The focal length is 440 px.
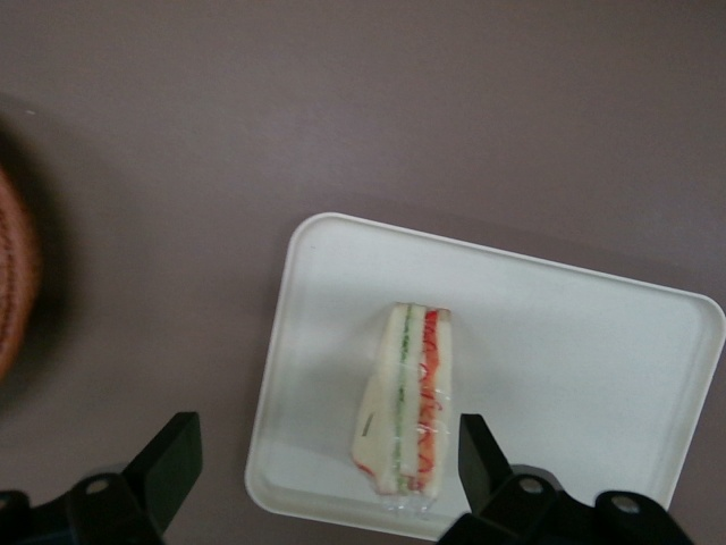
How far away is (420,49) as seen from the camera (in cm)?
34.4

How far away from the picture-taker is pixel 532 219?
1.196 ft

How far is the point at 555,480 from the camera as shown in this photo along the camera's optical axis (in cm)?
39.5

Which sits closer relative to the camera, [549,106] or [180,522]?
[549,106]

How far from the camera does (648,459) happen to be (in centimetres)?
39.5

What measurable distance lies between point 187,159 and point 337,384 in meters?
0.22

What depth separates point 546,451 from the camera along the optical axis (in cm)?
39.1

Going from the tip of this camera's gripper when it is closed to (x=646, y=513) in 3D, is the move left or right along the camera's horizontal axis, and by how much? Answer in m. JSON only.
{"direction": "right", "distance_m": 0.071}

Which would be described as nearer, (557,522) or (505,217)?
(557,522)

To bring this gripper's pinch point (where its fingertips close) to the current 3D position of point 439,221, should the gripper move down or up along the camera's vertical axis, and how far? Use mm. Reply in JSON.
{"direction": "up", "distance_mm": 99}

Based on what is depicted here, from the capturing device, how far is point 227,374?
375 millimetres

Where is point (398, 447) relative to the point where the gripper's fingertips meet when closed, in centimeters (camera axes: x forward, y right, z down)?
(13.0, 3.4, 6.1)

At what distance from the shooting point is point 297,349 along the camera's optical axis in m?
0.37

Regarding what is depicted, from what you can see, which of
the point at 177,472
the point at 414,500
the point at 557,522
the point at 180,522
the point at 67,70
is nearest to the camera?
the point at 557,522

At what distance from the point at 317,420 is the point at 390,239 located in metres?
0.17

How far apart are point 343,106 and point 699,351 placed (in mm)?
370

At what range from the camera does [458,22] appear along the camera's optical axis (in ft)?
1.12

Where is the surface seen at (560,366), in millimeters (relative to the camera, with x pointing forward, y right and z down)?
(381, 169, 76)

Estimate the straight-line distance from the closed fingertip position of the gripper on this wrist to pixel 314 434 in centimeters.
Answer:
23.7

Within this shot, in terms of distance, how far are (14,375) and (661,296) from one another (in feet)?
1.82

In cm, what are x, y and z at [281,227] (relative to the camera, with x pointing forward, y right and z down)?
(36.0, -6.9, -4.1)

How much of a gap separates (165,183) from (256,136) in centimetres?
8.3

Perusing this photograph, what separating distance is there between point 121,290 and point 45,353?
3.36 inches

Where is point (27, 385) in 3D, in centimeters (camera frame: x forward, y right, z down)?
(36.9, -28.6, 9.0)

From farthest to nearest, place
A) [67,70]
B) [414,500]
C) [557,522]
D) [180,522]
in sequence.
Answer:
[180,522] → [67,70] → [414,500] → [557,522]

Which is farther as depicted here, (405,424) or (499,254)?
(499,254)

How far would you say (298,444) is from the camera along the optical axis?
1.258 ft
